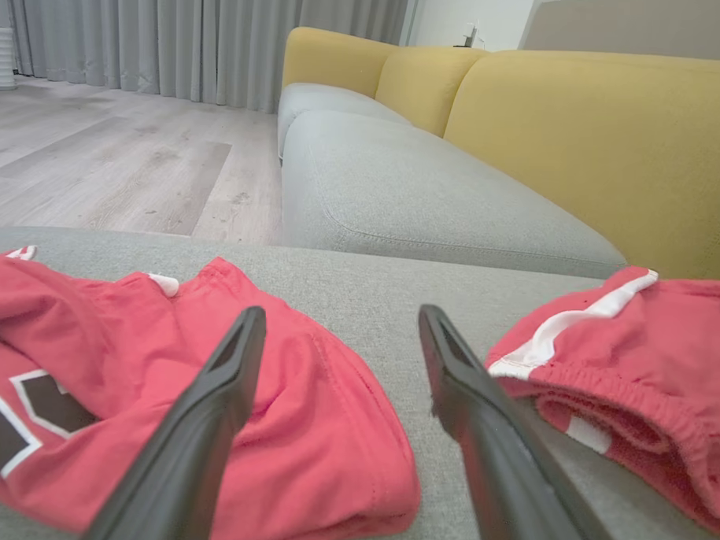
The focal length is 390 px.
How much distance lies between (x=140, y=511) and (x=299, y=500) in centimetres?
9.3

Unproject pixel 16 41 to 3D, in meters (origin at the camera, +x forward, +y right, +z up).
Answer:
(2.759, -2.609, 1.750)

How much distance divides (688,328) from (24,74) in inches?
165.19

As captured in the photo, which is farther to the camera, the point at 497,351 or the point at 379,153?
the point at 379,153

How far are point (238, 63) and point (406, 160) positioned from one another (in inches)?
117.74

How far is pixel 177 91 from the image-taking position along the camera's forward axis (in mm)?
3173

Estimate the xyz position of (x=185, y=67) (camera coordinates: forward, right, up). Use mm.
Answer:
(3104, -1415, 1650)

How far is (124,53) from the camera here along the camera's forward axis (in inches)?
116.92

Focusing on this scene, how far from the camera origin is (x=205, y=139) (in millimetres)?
2156

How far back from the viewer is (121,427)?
13.0 cm

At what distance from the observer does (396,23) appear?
327.0 cm

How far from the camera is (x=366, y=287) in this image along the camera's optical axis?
0.307 metres

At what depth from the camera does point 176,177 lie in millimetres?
1525

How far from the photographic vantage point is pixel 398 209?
1.922 feet

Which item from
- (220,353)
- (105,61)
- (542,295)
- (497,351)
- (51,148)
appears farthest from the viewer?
(105,61)

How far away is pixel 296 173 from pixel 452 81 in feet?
3.191

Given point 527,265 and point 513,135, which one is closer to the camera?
point 527,265

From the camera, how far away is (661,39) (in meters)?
1.068

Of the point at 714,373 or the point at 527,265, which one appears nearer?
the point at 714,373

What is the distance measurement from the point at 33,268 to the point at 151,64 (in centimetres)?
366.6

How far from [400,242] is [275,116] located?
302.3cm

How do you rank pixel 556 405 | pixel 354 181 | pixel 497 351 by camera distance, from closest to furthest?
pixel 556 405, pixel 497 351, pixel 354 181

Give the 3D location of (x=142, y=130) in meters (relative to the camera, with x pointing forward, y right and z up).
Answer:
(2.069, -1.186, 0.767)
